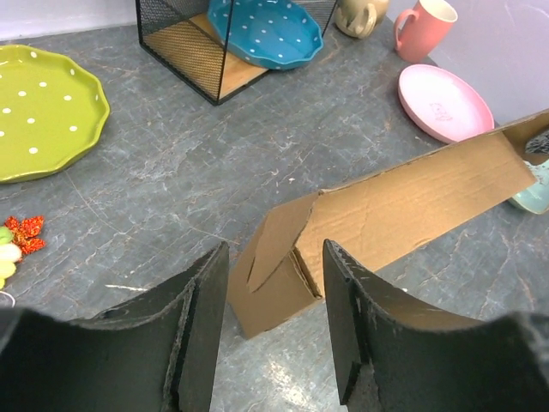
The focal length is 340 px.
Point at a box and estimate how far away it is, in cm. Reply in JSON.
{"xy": [383, 215], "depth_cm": 23.1}
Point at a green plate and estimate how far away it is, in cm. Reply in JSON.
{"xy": [54, 105], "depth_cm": 40.0}
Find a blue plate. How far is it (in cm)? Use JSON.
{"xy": [275, 34], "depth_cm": 57.0}
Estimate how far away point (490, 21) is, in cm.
65.4
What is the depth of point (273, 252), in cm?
18.1
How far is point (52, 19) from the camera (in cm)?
46.9
